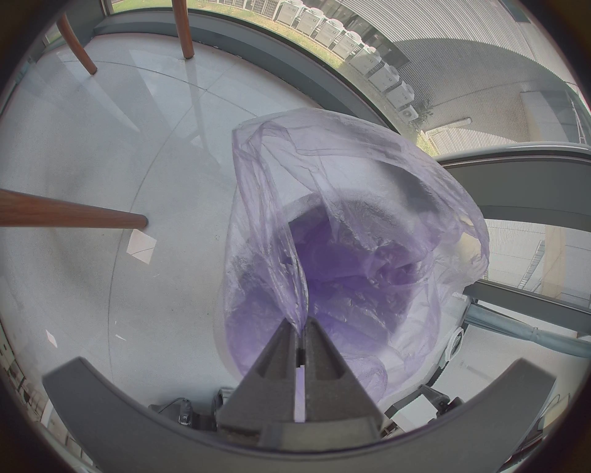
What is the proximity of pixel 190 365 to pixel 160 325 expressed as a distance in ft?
0.447

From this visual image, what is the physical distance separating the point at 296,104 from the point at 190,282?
1.519 ft

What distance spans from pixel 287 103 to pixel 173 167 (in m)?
0.288

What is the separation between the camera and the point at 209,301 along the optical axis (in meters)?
0.302

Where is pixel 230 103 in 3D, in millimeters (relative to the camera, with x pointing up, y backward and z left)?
(284, -265, 140)

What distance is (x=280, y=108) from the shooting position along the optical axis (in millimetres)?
305

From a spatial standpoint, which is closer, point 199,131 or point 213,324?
point 199,131

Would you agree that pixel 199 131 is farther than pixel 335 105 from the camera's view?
No

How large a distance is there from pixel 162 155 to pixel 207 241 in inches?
7.75

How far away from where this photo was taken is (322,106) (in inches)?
13.26

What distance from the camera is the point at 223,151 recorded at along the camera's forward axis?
10.93 inches

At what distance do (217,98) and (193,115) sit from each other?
63 mm

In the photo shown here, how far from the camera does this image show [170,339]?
0.895ft

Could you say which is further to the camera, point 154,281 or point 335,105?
point 335,105

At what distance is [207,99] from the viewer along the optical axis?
247 mm

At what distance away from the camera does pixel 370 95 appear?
1.024 feet

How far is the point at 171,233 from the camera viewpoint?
10.31 inches

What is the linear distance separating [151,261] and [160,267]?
0.022 m

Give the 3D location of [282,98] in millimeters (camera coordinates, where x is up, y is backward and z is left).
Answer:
(322, -302, 31)

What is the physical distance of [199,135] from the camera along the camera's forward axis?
0.256 metres

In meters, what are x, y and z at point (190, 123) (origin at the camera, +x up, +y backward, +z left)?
(0.229, -0.245, 0.212)
